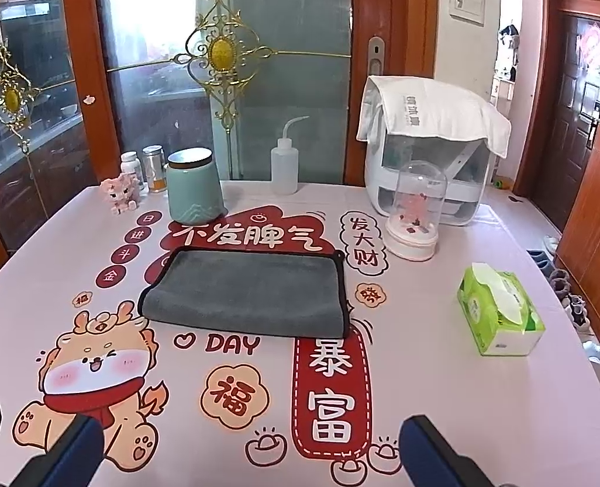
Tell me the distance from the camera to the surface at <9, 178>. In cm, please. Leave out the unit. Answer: 94.8
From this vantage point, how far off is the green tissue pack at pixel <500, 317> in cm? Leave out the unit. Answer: 44.1
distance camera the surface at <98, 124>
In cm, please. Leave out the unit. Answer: 81.7
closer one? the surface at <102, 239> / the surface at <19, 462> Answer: surface at <19, 462>
